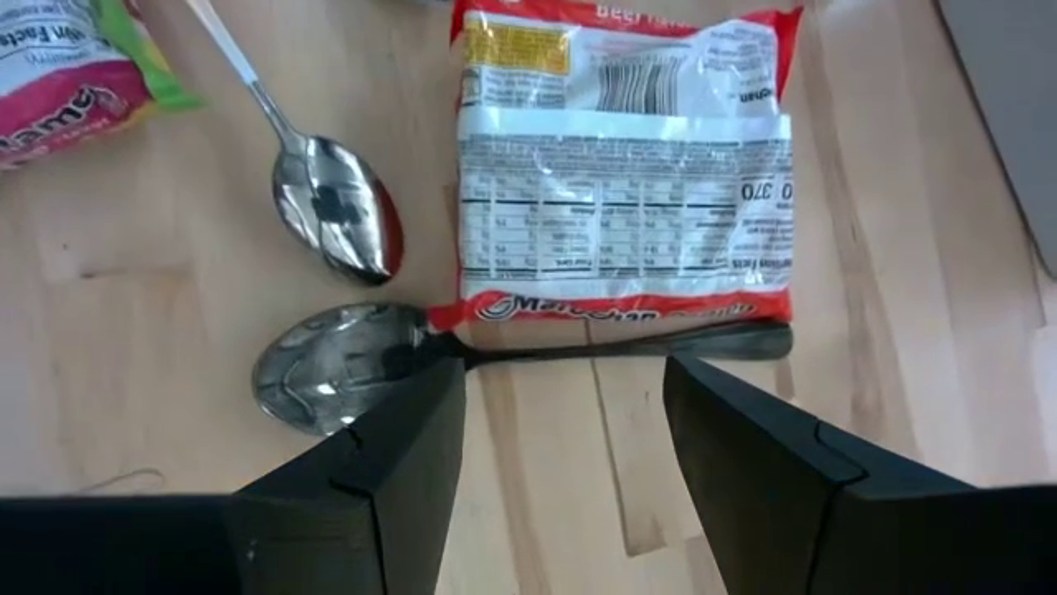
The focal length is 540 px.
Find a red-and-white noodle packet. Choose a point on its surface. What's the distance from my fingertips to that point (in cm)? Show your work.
Where the fingertips would meet: at (578, 386), depth ≈ 10.9 cm
Red-and-white noodle packet: at (625, 166), depth ≈ 17.9 cm
Ahead = object depth − fingertip depth = 17.9 − 10.9 = 7.0 cm
Right of the fingertips ≈ 2.2 cm
Down from the fingertips ≈ -6.2 cm
Distance = √(ahead² + right² + down²) = √(7.0² + 2.2² + (-6.2)²) = 9.6 cm
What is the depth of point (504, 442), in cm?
20.2
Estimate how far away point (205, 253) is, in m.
0.181
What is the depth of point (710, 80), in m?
0.184
